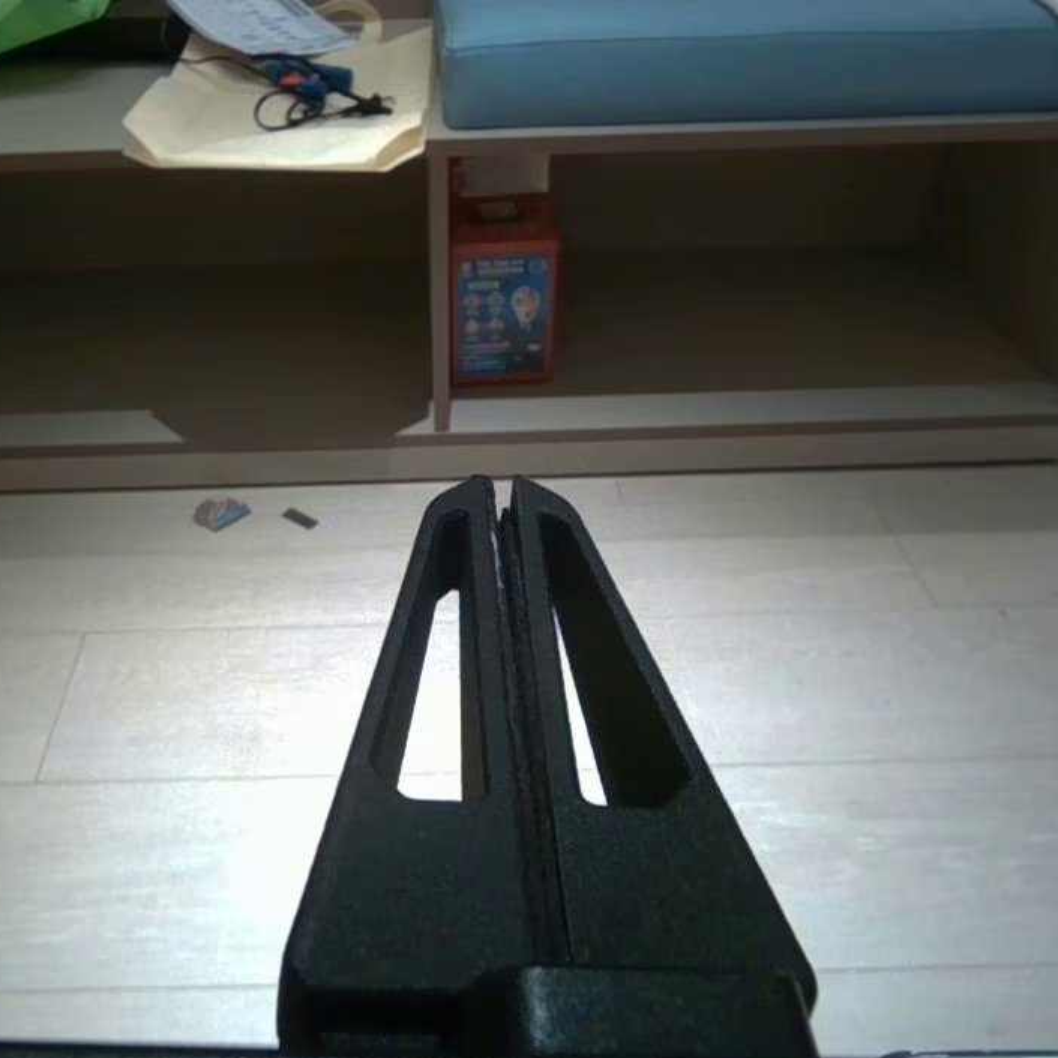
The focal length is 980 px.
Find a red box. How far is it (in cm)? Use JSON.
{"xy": [506, 242], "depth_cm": 115.7}
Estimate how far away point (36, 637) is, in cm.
104.8
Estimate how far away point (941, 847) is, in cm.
83.3
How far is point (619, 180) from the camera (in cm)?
148.4
